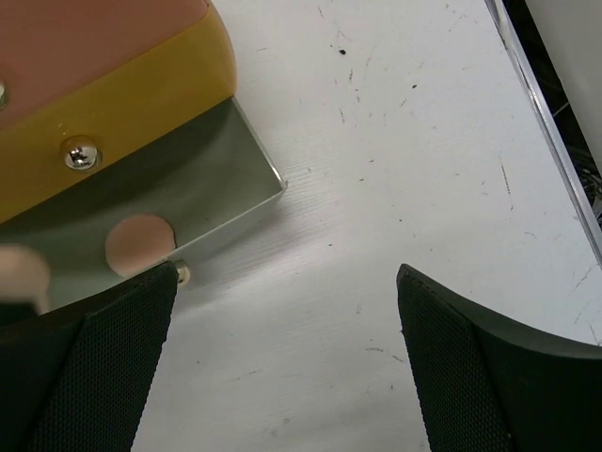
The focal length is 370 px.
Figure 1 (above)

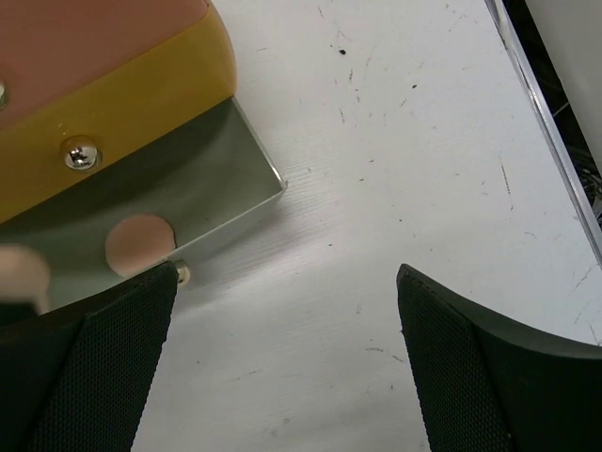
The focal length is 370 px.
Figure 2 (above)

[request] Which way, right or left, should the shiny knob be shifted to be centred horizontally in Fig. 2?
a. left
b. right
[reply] b
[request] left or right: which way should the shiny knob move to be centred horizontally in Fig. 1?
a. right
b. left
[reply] a
